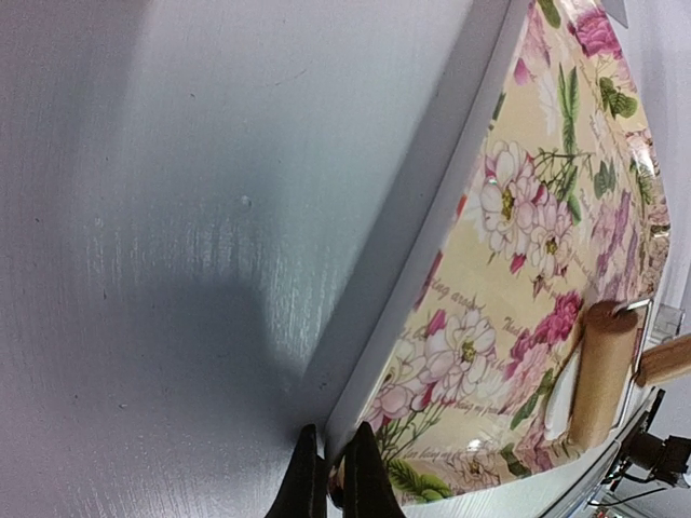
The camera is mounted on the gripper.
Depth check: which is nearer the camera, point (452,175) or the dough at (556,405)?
Point (452,175)
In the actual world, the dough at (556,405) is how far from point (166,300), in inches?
Approx. 8 in
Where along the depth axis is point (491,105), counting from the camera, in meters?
Approx. 0.10 m
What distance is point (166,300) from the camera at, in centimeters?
Approx. 7 cm
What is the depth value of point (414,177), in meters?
Approx. 0.09 m
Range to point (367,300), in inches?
Approx. 4 in
